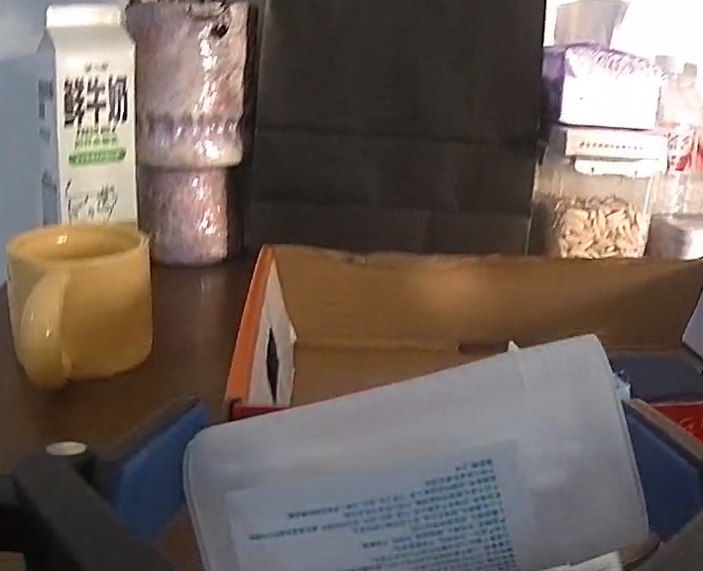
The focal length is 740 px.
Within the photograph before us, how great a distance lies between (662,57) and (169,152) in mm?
506

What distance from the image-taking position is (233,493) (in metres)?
0.130

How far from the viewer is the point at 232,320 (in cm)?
55.4

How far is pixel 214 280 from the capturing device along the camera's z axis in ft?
2.103

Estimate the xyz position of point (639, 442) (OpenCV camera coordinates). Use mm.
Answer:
(51, 29, 124)

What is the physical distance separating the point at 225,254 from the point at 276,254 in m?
0.218

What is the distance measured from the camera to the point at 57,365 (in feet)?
1.281

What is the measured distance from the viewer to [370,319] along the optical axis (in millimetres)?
501

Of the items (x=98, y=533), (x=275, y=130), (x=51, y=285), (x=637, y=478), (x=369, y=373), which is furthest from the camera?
(x=275, y=130)

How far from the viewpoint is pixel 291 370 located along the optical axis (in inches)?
18.22

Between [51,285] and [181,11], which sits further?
[181,11]

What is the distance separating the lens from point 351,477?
0.127m

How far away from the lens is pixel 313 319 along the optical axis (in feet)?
1.640

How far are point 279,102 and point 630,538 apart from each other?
0.569 meters

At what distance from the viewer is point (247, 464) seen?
131mm

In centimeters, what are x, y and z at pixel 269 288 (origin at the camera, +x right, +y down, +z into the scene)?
(-4.8, 0.2, 43.5)

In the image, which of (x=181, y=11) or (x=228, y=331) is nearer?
(x=228, y=331)

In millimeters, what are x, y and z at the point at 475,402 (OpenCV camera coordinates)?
(22, 21, 128)

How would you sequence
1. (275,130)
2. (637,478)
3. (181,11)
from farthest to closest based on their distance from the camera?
(275,130) → (181,11) → (637,478)

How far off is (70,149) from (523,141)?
15.40 inches

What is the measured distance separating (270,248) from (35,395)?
0.582 feet

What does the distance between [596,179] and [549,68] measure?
111 millimetres
